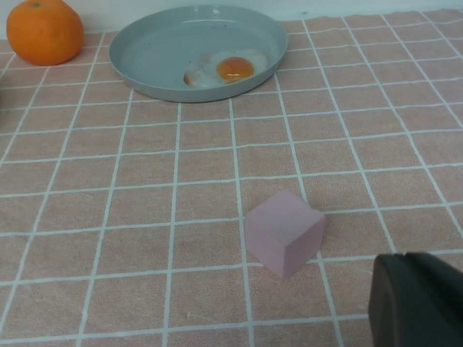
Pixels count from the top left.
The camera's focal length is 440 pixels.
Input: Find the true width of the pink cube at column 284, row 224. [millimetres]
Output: roughly 47 millimetres
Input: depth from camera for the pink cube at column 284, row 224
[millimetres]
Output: Around 253 millimetres.
